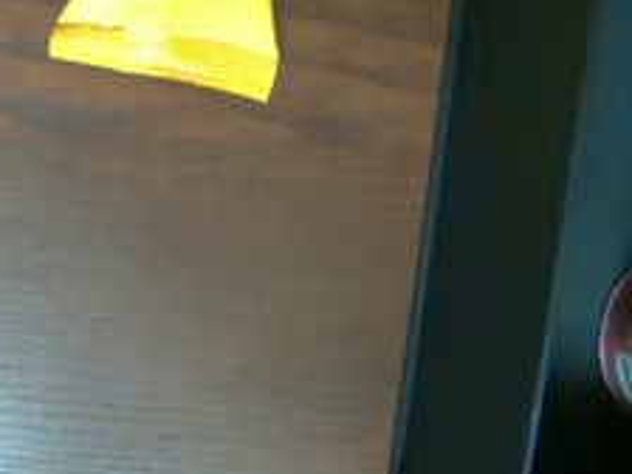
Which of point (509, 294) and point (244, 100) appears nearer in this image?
point (509, 294)

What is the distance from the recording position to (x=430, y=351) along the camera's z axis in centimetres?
29.8

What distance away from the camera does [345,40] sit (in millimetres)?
294

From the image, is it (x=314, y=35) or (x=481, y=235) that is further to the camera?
(x=314, y=35)

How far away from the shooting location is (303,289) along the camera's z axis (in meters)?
0.299

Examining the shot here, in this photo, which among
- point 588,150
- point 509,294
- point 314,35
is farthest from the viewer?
point 588,150

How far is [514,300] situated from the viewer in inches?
9.76

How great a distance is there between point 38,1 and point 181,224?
0.081 metres

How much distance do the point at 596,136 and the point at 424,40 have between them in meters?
0.063

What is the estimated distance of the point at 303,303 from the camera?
0.300 m

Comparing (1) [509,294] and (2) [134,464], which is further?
(2) [134,464]

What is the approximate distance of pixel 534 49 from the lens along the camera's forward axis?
9.86 inches

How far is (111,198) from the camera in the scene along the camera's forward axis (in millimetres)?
282

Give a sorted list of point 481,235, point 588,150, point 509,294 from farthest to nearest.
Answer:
point 588,150 > point 481,235 > point 509,294

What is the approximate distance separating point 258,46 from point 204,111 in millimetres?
30

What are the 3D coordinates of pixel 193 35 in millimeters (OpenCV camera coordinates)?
(-35, -57, 260)

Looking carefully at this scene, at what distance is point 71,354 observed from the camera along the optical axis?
0.285 metres

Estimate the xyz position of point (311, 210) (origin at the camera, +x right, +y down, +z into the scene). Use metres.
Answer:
(-0.003, -0.008, 0.297)

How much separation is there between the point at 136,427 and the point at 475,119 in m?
0.141

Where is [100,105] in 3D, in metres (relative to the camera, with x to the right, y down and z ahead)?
(-0.067, -0.040, 0.279)

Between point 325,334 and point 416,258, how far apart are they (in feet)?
0.124

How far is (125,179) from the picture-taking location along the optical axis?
0.927 feet

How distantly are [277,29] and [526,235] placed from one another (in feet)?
0.329
